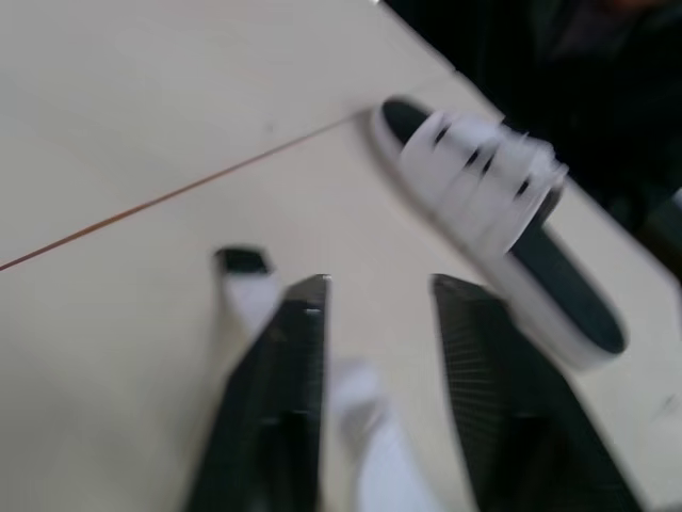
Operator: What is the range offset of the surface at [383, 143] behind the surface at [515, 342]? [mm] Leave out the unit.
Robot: 266
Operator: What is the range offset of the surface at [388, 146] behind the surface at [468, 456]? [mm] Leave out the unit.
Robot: 258
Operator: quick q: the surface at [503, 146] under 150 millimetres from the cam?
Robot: Nope.
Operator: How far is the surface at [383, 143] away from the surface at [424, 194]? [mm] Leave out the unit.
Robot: 53
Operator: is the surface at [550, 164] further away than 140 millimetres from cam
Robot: Yep.
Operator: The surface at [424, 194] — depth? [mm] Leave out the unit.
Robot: 328
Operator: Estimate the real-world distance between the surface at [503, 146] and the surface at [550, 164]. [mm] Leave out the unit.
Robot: 35
